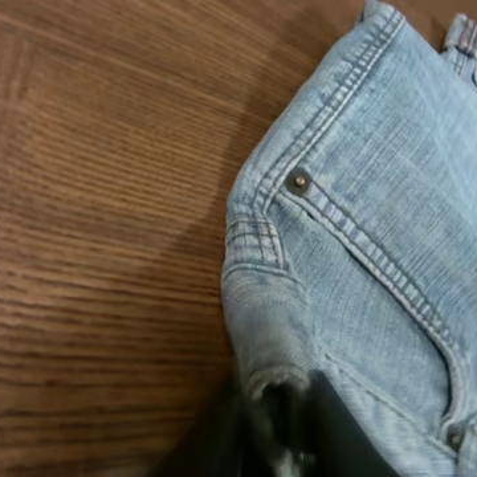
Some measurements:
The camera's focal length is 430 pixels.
Prompt: how far forward must the claw go to be level with the denim near [428, 280]
a: 3.3 inches
b: 2.0 inches
Response: a

Prompt: Am I to the right of the denim near [428, 280], meaning I should slide left?
a: Yes
b: No
Response: b

